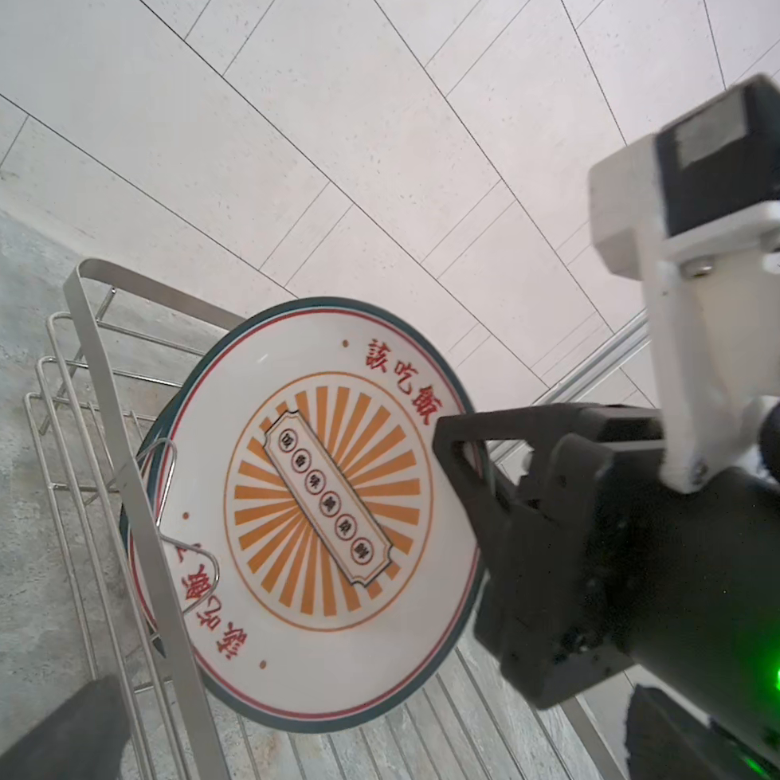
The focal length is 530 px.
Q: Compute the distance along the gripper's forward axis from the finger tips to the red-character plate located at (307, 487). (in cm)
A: Around 14.9 centimetres
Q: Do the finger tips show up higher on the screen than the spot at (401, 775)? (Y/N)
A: Y
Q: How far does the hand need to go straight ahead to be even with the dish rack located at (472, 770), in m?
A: Around 0.204 metres
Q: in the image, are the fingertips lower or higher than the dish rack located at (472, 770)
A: Higher
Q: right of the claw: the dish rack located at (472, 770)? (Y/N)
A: Y
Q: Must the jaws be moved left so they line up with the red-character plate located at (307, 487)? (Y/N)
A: Y
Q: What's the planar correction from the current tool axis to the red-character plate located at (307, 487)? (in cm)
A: Left 2.9 centimetres; down 6.0 centimetres
